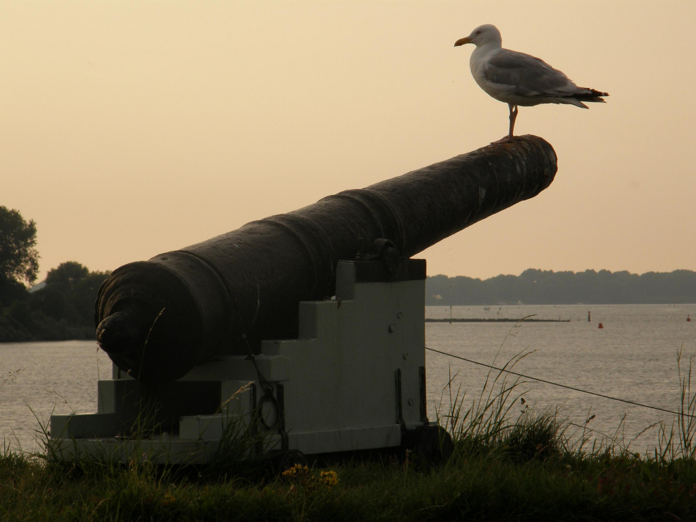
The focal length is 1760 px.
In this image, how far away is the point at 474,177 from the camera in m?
12.5

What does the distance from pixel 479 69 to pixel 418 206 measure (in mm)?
3638

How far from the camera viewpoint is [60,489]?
860 centimetres

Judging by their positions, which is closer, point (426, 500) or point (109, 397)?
point (426, 500)

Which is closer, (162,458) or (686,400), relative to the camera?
(162,458)

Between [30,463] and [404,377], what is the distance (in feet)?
7.53

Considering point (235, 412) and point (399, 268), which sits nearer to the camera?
point (235, 412)

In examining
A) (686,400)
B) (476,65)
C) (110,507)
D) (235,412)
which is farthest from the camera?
(686,400)

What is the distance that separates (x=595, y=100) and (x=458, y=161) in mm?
1790

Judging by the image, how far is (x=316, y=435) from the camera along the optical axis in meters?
9.58

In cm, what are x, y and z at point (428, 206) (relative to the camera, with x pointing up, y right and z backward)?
(37, 54, -1185)

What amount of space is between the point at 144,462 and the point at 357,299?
2.33 metres

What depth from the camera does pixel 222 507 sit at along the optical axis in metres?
7.45

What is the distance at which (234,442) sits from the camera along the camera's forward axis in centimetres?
881

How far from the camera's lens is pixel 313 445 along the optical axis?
9.55m

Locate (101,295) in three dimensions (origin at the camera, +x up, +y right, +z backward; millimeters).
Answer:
(-179, -1295, -9250)

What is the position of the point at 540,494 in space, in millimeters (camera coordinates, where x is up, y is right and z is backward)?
(-1083, 895, -8187)

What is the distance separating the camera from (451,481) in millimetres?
8289

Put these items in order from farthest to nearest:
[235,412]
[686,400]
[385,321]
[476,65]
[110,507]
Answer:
[686,400], [476,65], [385,321], [235,412], [110,507]

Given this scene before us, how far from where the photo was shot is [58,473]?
30.0 feet

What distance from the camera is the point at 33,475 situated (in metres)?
9.26

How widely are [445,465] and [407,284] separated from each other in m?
1.79

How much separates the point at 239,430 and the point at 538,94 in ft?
20.2
